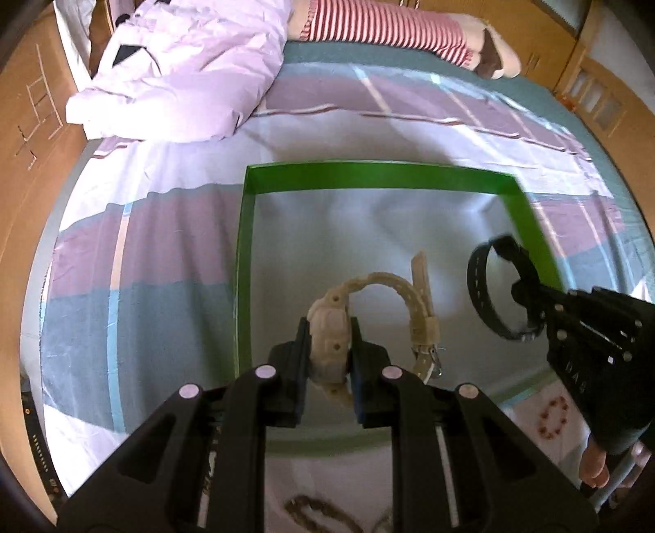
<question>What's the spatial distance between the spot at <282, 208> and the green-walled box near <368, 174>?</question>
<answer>Somewhere around 0.084 meters.</answer>
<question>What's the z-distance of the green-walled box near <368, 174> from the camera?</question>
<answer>Roughly 0.205 meters.</answer>
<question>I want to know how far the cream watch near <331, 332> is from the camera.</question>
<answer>Depth: 0.097 meters.</answer>
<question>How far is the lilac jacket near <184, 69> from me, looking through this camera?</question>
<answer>Maybe 0.254 meters.</answer>
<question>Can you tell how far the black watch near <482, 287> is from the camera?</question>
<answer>The camera is 0.130 meters from the black watch near <482, 287>.</answer>
